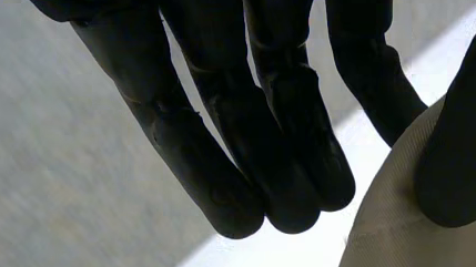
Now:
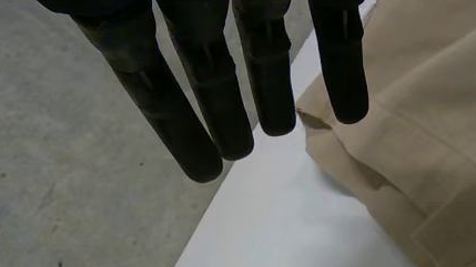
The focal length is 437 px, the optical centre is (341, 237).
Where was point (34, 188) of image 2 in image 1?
[151, 162]
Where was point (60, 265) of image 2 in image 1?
[148, 212]
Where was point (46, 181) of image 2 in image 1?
[159, 159]
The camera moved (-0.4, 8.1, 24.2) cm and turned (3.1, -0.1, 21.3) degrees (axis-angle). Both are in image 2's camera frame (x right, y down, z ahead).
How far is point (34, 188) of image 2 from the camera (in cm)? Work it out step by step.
Match in image 1: (151, 162)
Lens distortion: small
Without the rotation = (151, 162) rotated by (-3.1, 0.1, -21.3) degrees = (143, 259)
Shift in x = 143 - 34 = 109 px
Pixels from centre = 143 - 341 = -198 px
Depth = (focal length * move right - pixels from centre * move ahead) / shift = (437 * (-0.4) - (-198) * 24.2) / 109 = (-174.8 - (-4791.6)) / 109 = 4616.8 / 109 = 42.4 cm
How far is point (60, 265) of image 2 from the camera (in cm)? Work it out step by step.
Match in image 1: (148, 212)
Lens distortion: small
Without the rotation = (148, 212) rotated by (-3.1, 0.1, -21.3) degrees = (157, 307)
Shift in x = 157 - 60 = 97 px
Pixels from centre = 157 - 341 = -184 px
Depth = (focal length * move right - pixels from centre * move ahead) / shift = (437 * (-0.4) - (-184) * 24.2) / 97 = (-174.8 - (-4452.8)) / 97 = 4278 / 97 = 44.1 cm
